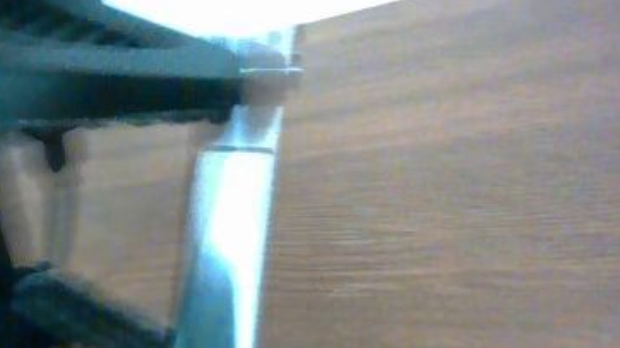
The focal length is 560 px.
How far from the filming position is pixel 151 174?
45.0 cm

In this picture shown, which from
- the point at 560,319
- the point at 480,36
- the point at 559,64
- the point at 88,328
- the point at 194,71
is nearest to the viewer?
the point at 194,71

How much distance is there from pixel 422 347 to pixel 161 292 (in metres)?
0.178

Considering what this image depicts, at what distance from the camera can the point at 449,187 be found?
34.9 centimetres

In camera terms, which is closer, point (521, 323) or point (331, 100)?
point (521, 323)

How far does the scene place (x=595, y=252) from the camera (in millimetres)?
299

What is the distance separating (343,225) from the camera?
357 millimetres

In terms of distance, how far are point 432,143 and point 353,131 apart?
0.185ft

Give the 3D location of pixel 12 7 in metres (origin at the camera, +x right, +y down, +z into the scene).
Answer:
(-0.053, -0.030, 0.094)

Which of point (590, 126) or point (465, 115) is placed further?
point (465, 115)

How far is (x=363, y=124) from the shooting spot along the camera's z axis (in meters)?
0.402

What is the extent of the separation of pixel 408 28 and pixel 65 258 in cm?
32.3

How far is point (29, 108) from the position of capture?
6.8 centimetres

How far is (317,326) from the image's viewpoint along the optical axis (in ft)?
1.055

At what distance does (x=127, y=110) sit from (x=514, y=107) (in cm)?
33.2

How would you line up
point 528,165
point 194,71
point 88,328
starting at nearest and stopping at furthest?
point 194,71
point 88,328
point 528,165

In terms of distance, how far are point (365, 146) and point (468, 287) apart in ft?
0.402

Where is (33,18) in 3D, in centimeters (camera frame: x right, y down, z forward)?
(-4.8, -2.7, 9.3)

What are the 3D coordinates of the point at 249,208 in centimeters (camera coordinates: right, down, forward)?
(-1.0, 0.5, 8.6)

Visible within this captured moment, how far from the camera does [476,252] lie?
0.318m

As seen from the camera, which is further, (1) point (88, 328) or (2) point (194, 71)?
(1) point (88, 328)

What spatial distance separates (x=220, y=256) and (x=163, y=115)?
23mm

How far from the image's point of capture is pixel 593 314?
0.281 m
